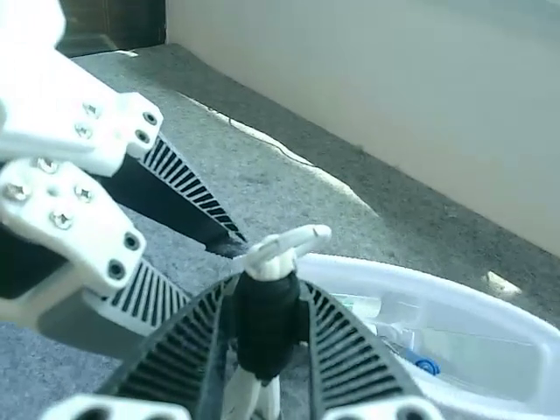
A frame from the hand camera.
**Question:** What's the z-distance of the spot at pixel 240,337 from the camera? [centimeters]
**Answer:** I'd estimate 11.3 cm.

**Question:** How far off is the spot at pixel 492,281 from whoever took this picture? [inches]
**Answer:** Somewhere near 15.9 in.

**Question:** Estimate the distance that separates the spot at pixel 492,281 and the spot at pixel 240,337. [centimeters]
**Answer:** approx 36.6 cm

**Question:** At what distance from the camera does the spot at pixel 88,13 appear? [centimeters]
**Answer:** 70.4 cm, roughly.

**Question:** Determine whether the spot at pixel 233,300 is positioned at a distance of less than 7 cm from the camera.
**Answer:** No

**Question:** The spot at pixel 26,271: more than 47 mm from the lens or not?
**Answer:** Yes

